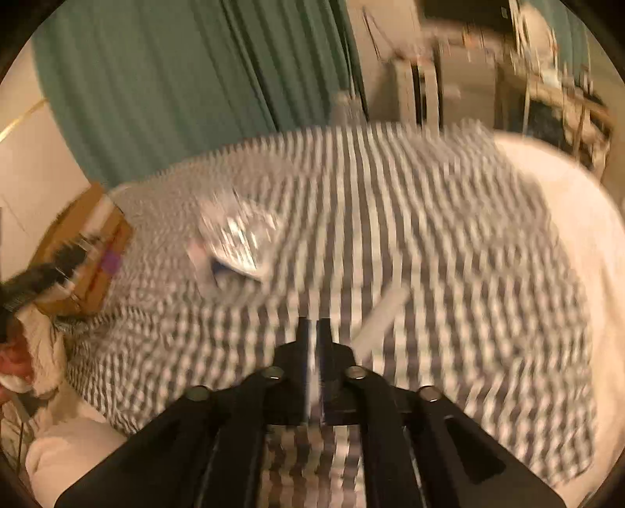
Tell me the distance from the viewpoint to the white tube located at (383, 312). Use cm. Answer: About 18.9 cm.
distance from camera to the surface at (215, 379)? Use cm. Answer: I'd estimate 18.7 cm.
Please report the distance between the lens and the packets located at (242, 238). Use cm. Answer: Looks like 24.8 cm.
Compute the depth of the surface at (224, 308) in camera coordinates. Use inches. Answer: Maybe 8.9 in.
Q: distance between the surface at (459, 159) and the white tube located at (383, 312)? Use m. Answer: I'd say 0.259 m.
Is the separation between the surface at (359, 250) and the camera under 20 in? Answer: Yep
